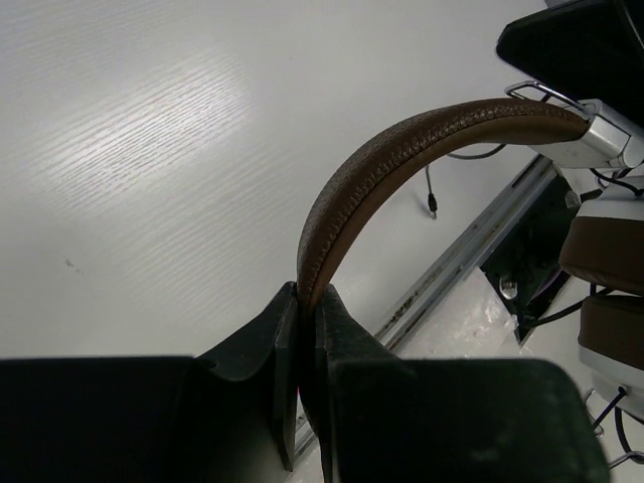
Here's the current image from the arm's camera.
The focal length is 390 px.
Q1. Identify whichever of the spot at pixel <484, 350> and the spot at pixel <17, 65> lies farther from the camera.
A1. the spot at pixel <484, 350>

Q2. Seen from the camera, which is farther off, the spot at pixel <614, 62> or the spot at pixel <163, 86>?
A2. the spot at pixel <163, 86>

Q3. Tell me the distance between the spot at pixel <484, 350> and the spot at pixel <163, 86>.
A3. 15.4 inches

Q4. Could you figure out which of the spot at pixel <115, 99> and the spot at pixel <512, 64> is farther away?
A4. the spot at pixel <115, 99>

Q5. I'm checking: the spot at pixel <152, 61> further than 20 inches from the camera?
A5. no

